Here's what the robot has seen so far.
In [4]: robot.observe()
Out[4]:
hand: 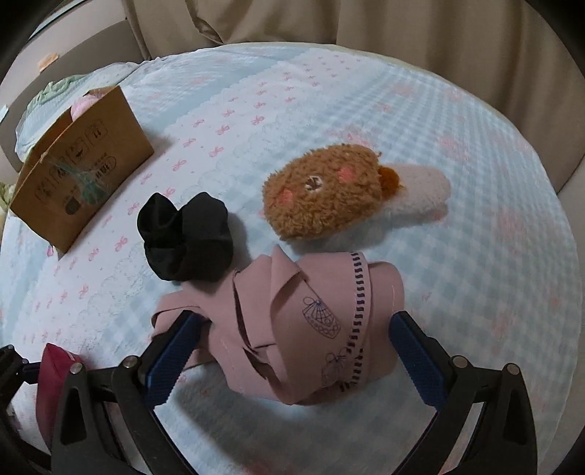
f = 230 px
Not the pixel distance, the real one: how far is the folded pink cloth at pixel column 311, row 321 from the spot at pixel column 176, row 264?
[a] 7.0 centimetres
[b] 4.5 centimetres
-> a
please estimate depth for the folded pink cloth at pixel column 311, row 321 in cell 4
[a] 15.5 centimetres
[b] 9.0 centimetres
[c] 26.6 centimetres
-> b
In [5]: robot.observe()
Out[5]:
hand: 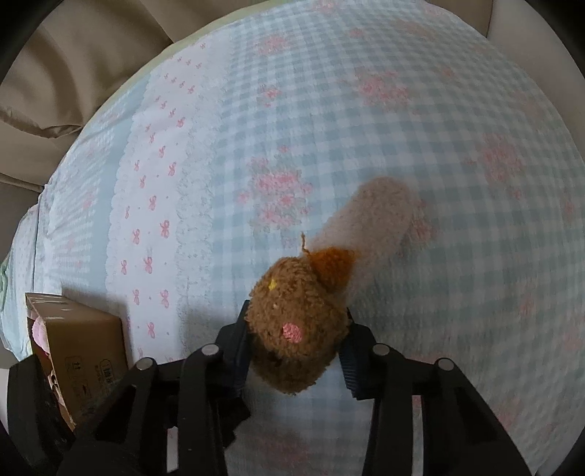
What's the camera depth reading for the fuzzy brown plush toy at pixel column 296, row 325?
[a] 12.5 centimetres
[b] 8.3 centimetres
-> b
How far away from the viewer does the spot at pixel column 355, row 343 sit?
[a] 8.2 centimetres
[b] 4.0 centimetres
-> a
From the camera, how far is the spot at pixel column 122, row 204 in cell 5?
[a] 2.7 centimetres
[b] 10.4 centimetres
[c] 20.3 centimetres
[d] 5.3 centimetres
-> c
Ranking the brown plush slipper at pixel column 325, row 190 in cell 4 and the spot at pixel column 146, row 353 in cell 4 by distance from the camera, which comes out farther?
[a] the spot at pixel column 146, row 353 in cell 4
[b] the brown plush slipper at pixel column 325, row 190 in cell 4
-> b
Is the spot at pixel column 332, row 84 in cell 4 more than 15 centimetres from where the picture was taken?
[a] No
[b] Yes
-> b
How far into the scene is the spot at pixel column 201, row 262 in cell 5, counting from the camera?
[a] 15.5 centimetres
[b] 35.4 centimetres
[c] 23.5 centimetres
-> a
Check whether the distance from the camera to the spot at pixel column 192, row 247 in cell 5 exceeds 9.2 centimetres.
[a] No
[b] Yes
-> b
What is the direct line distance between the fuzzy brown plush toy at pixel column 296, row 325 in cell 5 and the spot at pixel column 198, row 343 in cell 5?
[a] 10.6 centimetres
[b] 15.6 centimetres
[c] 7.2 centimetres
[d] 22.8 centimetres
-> a
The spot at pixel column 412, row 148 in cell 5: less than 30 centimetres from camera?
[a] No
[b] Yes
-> b
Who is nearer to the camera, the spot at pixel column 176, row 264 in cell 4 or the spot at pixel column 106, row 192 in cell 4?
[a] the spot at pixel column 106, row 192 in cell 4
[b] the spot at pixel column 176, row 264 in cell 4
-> b
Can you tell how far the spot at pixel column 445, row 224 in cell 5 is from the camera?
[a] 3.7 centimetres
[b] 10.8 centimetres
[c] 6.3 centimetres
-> b
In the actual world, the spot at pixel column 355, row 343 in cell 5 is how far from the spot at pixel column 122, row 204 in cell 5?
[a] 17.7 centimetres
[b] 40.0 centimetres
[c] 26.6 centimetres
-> c
